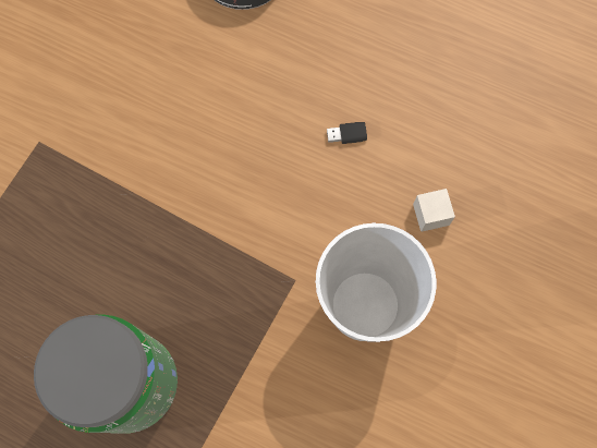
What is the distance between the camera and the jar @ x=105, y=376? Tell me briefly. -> Around 50.4 centimetres.
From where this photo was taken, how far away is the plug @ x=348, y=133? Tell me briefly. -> Around 67.4 centimetres.
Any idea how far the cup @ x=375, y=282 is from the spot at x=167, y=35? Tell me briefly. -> Best guess: 30.7 centimetres.
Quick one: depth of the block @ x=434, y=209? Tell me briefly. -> 63.5 centimetres, roughly.
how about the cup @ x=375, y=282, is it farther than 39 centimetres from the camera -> yes
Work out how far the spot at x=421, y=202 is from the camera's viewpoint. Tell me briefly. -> Looks like 63.7 centimetres.
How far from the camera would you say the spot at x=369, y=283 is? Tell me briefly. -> Depth: 64.0 centimetres.
